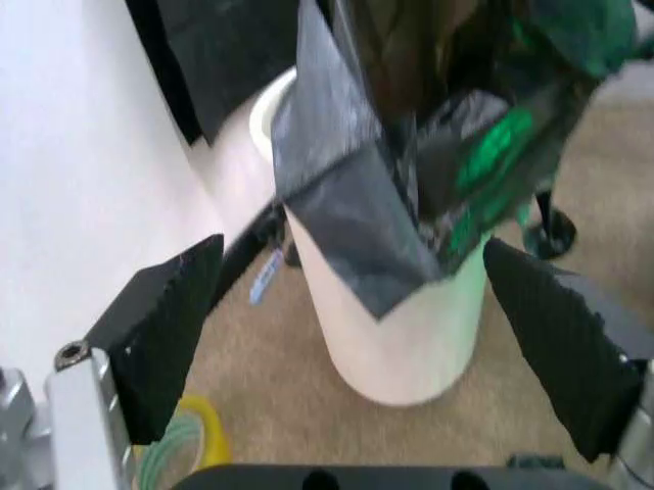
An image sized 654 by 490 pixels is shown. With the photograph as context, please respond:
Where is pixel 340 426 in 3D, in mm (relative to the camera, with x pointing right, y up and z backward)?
(17, -164, -404)

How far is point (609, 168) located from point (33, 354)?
888 mm

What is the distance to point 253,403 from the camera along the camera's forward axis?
44.5cm

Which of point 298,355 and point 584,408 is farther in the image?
point 298,355

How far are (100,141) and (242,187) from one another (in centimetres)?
23.3

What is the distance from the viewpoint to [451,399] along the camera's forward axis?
0.397 metres

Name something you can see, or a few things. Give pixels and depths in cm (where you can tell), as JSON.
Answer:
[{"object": "bag", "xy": [409, 152]}, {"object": "bin", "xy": [403, 337], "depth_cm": 33.3}]

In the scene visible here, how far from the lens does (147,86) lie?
0.434m

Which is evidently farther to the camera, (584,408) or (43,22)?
(43,22)

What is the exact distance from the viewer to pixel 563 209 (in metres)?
0.551

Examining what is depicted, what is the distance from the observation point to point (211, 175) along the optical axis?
53.6 cm

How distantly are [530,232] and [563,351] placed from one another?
50.9 centimetres

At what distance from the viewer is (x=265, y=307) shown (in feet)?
1.816

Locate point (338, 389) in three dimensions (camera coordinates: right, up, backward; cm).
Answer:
(1.6, -14.0, -43.7)

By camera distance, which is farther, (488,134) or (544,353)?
(488,134)

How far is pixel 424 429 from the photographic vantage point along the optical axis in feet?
1.253

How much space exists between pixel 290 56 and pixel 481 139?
1.514 ft

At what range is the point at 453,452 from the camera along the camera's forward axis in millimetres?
360
